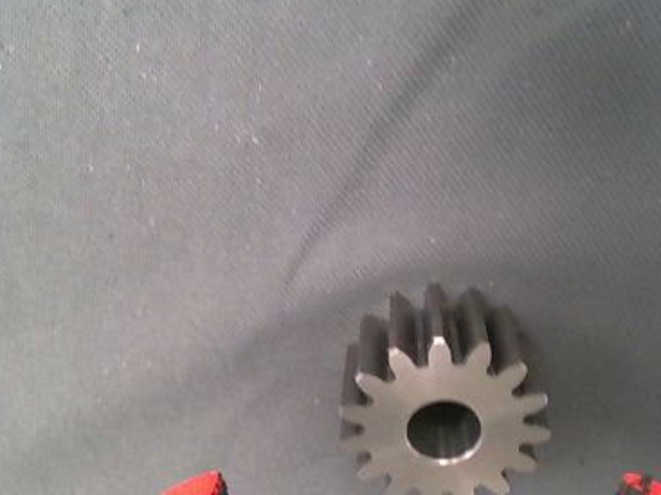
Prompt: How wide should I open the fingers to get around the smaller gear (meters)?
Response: 0.040 meters

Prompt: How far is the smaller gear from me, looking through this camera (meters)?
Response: 0.147 meters

